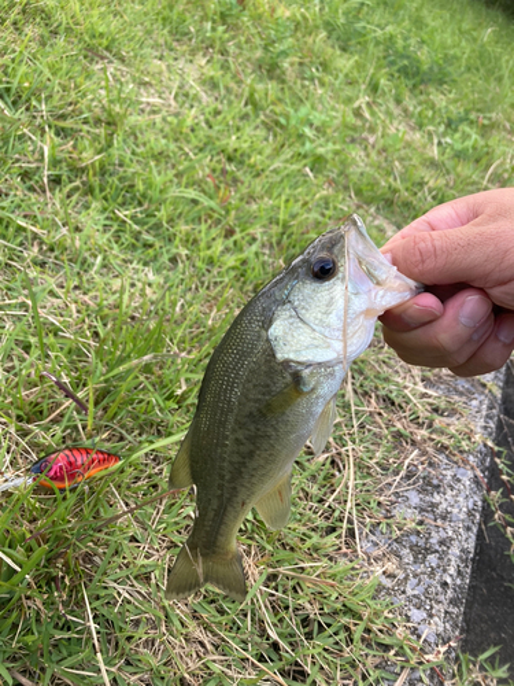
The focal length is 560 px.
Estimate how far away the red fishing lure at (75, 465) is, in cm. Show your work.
Endpoints: (39, 484), (111, 453)
True size ~ 3.4 cm
Size in the image = sqrt((111 - 39)**2 + (484 - 453)**2) = 78 px
Distance from the camera = focal length * true size / size in the image = 560 * 3.4 / 78 = 24.4 cm
